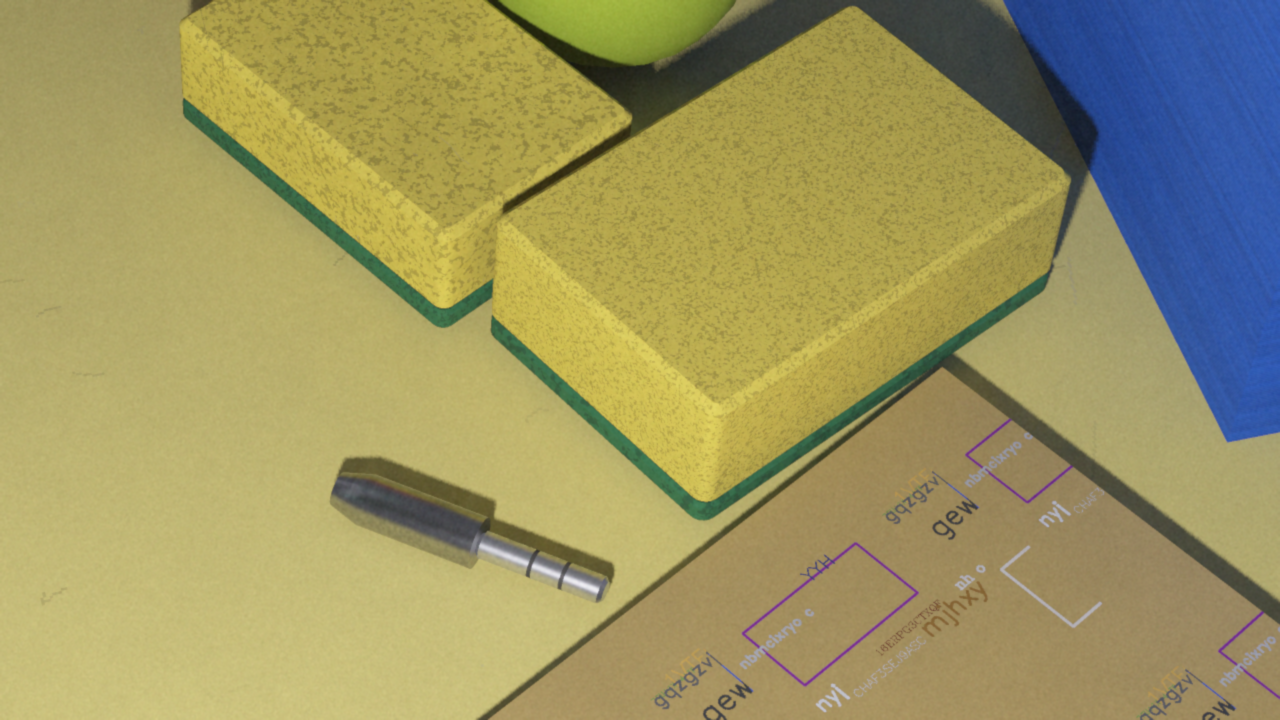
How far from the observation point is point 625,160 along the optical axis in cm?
78.8

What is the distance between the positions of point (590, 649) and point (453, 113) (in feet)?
0.458

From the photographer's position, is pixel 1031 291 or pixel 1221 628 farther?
pixel 1031 291

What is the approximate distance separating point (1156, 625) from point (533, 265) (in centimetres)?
15.8

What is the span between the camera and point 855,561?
0.757m

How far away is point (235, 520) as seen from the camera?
764mm

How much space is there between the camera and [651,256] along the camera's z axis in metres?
0.770

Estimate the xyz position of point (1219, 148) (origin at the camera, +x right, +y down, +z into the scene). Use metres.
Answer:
(0.129, -0.047, 0.774)

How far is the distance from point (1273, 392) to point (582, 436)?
15.7 cm

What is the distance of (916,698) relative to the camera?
73.5 cm

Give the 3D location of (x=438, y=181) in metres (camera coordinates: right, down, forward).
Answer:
(-0.046, -0.041, 0.789)

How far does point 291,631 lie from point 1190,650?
0.193 meters

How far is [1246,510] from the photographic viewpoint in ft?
2.578

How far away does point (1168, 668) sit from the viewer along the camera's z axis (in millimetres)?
744

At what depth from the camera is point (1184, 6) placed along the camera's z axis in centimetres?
77.9

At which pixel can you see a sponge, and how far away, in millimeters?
[775, 258], 772 millimeters

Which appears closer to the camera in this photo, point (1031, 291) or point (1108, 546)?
point (1108, 546)
